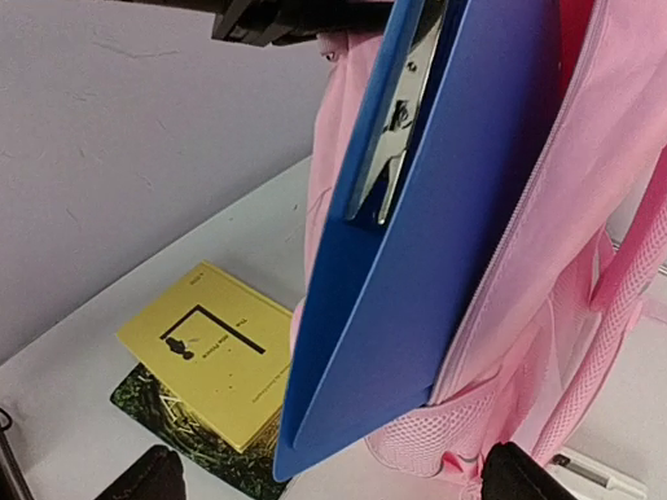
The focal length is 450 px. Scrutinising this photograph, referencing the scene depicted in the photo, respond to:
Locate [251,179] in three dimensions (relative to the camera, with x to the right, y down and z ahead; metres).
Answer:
(-0.138, -0.119, 0.739)

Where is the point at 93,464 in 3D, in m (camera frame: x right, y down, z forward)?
(-0.242, 0.217, 0.371)

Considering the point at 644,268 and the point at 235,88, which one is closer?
the point at 644,268

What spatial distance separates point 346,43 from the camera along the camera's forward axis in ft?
0.569

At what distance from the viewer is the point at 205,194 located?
0.674 metres

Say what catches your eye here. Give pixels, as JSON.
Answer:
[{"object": "clip file", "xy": [451, 191]}]

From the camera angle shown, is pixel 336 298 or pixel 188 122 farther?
pixel 188 122

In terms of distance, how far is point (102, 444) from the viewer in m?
0.387

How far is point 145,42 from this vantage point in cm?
49.0

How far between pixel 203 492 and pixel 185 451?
0.142 ft

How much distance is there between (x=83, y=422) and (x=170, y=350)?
5.18 inches

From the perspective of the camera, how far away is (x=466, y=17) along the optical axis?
95 mm

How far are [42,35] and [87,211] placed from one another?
23.6 cm

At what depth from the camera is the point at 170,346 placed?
0.450 metres

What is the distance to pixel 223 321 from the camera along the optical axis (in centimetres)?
47.0

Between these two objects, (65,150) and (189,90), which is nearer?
(65,150)

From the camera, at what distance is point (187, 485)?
14.08 inches

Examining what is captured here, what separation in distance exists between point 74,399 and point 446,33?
20.17 inches
